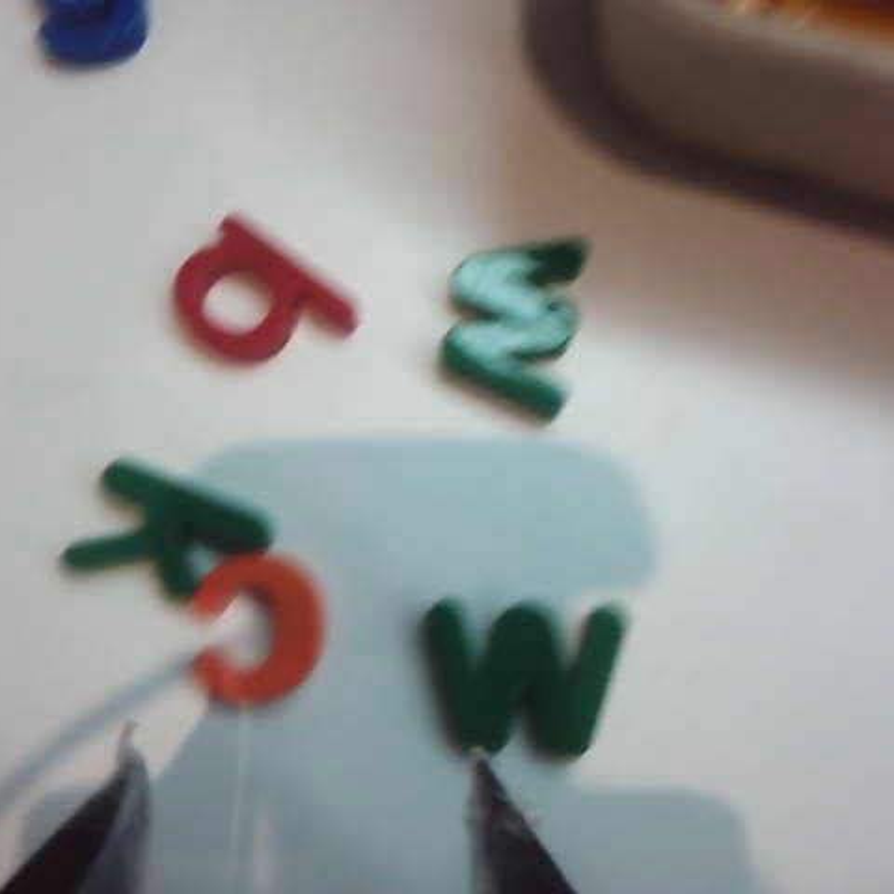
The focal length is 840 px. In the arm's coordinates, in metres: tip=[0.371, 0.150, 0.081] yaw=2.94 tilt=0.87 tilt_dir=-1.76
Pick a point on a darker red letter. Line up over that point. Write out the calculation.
Darker red letter: at (252, 293)
Going straight down, the gripper lands at: (337, 757)
Gap right in the image ≈ -0.019 m
Gap up in the image ≈ 0.082 m
Image right, in the arm's axes = (cos(yaw), sin(yaw)) = (cos(2.94), sin(2.94)) = (-0.980, 0.200)
Image up, in the arm's axes = (-sin(yaw), cos(yaw)) = (-0.200, -0.980)
Move = gap right × image right + gap up × image up = -0.019 × (-0.980, 0.200) + 0.082 × (-0.200, -0.980) = (0.002, -0.084) m
Target = tip + move = (0.371, 0.150) + (0.002, -0.084) = (0.373, 0.066) m
Distance to move = √(0.002² + (-0.084)²) = 0.084 m
Already lined up (within 0.02 m)? 0.084 ≥ 0.02, so no
